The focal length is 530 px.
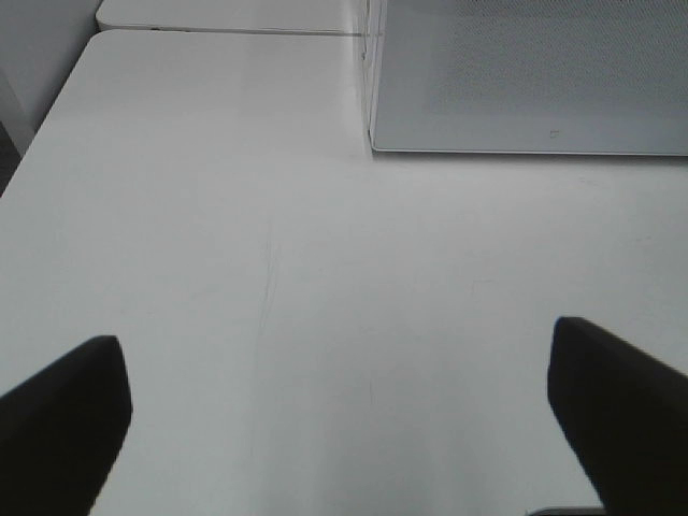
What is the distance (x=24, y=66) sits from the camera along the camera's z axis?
550 mm

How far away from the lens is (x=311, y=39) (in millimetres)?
700

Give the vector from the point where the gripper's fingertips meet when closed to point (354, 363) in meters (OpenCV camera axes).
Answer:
(0.009, 0.065, 0.277)

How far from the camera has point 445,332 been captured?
41.7 centimetres

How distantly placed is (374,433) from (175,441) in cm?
13.4

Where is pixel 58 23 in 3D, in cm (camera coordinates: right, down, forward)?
(-32.8, -24.5, 62.1)

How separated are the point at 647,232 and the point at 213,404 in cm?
40.7

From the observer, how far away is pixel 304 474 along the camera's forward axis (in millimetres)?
346

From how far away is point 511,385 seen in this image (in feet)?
1.282

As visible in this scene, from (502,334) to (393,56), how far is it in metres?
0.246

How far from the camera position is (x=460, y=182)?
20.81 inches

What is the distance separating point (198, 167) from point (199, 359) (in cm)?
21.5

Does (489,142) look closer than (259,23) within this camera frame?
Yes

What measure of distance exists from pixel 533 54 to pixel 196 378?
15.03 inches

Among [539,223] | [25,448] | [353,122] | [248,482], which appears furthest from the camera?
[353,122]

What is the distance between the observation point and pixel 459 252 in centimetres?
47.1

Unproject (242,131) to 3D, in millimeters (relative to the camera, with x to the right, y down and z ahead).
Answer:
(-107, -111, 573)

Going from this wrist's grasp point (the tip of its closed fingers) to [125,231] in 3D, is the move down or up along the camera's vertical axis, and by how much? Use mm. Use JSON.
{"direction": "up", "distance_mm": 34}

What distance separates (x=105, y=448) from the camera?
11.0 centimetres

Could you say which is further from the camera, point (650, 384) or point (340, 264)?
point (340, 264)

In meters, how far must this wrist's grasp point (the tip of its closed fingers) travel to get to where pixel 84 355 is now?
0.053

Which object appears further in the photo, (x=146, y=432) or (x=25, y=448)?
(x=146, y=432)

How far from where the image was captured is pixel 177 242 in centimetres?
46.9

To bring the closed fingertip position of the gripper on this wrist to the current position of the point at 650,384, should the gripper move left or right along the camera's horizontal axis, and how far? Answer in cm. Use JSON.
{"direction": "right", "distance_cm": 5.1}

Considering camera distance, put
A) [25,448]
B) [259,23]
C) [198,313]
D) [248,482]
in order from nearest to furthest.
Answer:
1. [25,448]
2. [248,482]
3. [198,313]
4. [259,23]

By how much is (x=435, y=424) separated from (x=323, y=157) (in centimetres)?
29.0

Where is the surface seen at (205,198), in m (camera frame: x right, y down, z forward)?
(-0.129, -0.035, 0.505)
